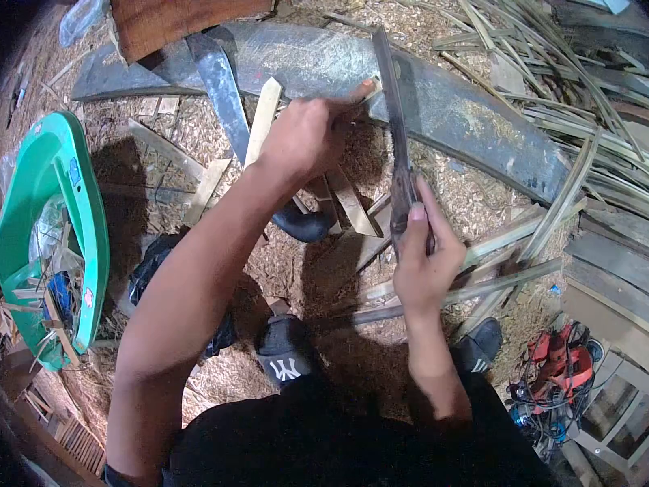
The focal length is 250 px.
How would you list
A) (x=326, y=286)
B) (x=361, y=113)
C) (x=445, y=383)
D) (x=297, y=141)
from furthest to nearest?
1. (x=326, y=286)
2. (x=361, y=113)
3. (x=445, y=383)
4. (x=297, y=141)

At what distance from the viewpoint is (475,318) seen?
41.4cm

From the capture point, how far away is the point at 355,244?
1.269ft

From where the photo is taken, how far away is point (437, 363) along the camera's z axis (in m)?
0.257

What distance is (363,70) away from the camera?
258 mm

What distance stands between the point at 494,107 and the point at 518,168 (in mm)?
104

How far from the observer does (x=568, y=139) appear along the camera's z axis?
0.297 meters

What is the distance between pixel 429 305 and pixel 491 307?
0.937 ft

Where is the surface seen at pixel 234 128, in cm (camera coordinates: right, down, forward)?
(-12.0, -14.9, 28.7)

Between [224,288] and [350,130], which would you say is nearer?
[224,288]

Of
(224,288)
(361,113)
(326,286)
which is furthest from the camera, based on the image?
(326,286)

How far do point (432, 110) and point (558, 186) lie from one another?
294 mm

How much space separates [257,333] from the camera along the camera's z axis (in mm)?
445

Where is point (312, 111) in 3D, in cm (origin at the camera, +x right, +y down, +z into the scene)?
(-1.4, -13.3, 22.5)

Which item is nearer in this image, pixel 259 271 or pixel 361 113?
pixel 361 113

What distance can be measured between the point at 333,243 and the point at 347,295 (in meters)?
0.100

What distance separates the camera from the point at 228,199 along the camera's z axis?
22.7cm

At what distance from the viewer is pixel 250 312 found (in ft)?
1.415

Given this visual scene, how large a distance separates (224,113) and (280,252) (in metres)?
0.231

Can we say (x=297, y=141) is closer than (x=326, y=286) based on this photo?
Yes

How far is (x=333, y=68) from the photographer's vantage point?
25.8 centimetres

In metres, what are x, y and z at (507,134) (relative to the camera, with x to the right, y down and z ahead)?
(0.272, -0.171, 0.276)

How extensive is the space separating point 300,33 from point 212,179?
0.244 meters
